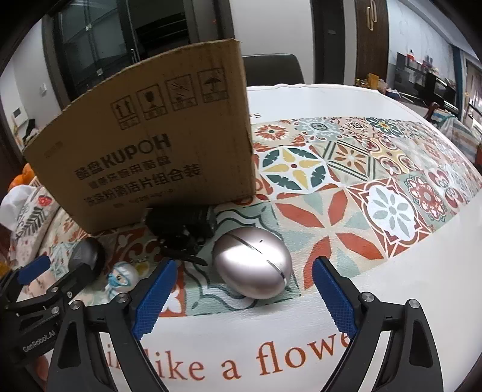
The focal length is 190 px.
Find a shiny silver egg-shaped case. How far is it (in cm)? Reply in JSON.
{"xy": [253, 261], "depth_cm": 12.0}
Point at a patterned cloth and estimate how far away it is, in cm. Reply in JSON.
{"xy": [354, 191], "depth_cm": 18.5}
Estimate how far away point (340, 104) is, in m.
0.370
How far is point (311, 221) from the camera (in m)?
0.168
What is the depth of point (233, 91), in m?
0.105
